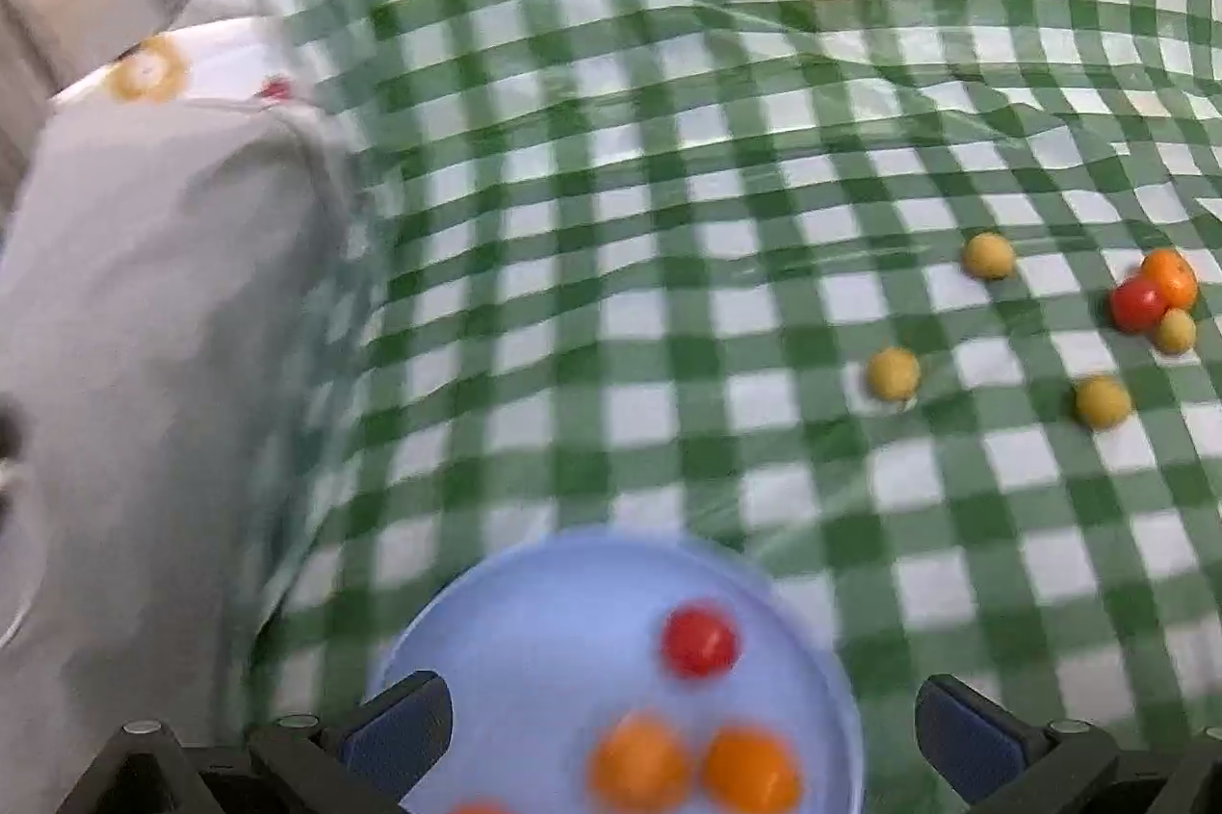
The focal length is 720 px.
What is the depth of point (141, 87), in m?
0.34
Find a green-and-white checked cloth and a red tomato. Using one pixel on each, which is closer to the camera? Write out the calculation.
Green-and-white checked cloth: pixel (684, 136), depth ≈ 44.8 cm
Red tomato: pixel (699, 644), depth ≈ 27.0 cm
Comparison: 27.0 < 44.8
Answer: red tomato
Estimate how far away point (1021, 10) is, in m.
0.41
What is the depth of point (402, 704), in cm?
11.5
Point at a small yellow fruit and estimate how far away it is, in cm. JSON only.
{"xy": [1101, 395], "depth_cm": 30.8}
